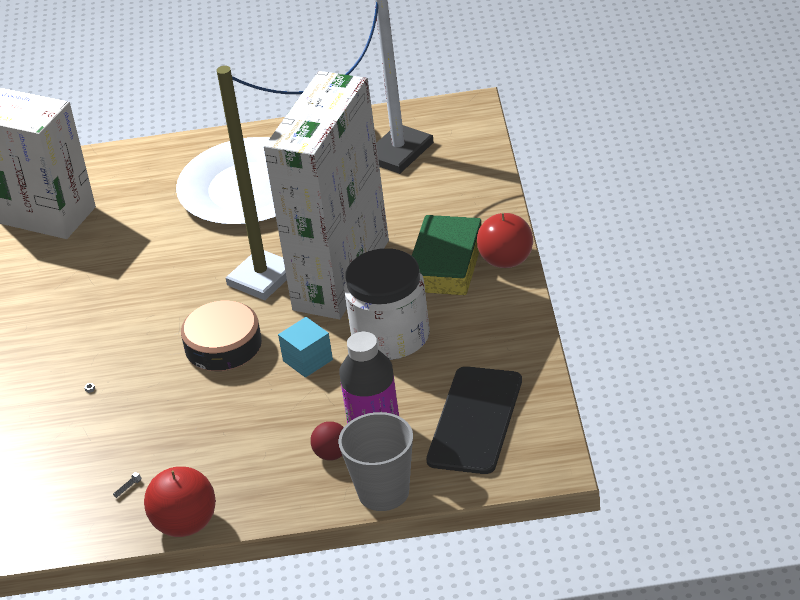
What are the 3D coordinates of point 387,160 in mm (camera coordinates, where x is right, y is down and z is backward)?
(-15, -167, -2396)

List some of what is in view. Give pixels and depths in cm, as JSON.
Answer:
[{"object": "phone", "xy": [474, 420], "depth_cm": 205.1}, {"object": "jar", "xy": [388, 301], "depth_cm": 209.0}]

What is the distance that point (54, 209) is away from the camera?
2338 mm

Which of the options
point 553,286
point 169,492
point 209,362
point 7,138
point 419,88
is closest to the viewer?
point 169,492

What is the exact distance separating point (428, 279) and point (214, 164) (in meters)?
0.370

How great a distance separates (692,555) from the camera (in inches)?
112.10

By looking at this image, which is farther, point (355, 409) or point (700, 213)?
point (700, 213)

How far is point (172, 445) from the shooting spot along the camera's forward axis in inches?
81.84

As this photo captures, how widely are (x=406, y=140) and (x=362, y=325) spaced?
0.380m

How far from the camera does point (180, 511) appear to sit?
193.6cm

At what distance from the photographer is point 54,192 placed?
2318mm

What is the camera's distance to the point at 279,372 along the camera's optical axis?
2149 mm

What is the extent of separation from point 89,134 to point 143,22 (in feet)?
1.272

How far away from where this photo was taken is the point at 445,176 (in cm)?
238.5

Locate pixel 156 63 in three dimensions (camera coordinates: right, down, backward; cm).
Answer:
(-48.3, -46.9, -396.1)

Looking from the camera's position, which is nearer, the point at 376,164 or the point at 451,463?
the point at 451,463

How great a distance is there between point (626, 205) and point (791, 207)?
282mm

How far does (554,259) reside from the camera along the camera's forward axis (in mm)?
3379
